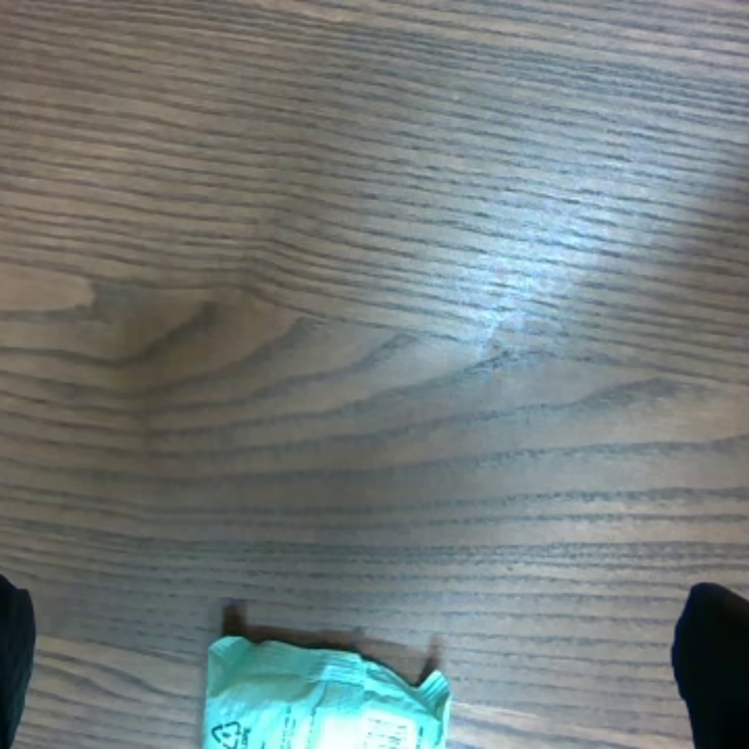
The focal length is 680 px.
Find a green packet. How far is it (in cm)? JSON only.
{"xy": [296, 698], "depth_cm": 20.9}
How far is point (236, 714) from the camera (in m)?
0.208
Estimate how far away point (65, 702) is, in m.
0.232
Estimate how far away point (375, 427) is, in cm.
21.7
